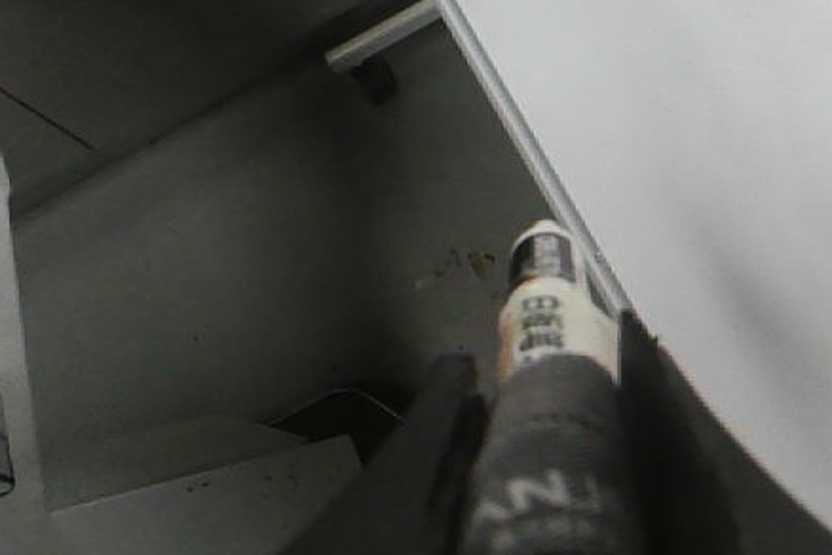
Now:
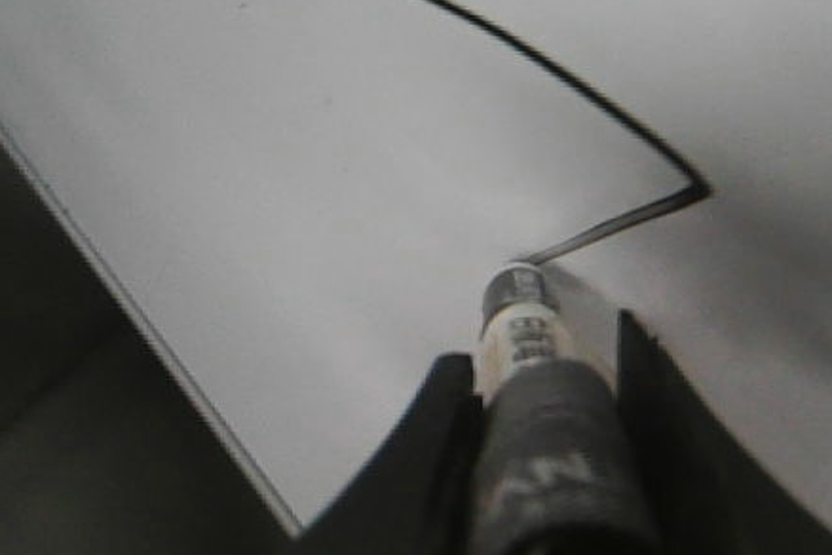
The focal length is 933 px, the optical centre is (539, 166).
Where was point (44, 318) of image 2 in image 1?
[242, 50]
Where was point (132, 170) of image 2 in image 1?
out of view
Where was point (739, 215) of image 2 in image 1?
out of view
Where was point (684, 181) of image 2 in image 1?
out of view
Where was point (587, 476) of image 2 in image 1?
on the gripper
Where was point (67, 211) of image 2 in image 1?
out of view
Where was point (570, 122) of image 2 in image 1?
out of view
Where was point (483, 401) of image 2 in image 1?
on the gripper
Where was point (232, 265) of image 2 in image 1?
out of view
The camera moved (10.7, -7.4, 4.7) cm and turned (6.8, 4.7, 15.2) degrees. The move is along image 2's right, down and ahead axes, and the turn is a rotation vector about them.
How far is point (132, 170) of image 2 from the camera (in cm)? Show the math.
In image 1: out of view, so can't triangulate
Depth by eye: about 39.8 cm
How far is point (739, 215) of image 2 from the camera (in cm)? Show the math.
In image 1: out of view, so can't triangulate
Depth by eye: about 16.9 cm
